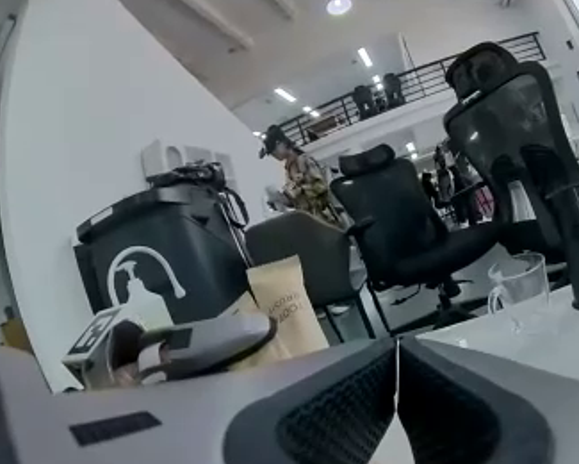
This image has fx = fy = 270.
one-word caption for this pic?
Office

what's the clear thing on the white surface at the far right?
a glass mug

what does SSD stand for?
solid-state drive

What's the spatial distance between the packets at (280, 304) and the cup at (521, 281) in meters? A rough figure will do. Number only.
0.3

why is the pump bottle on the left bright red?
It isn't, it's white

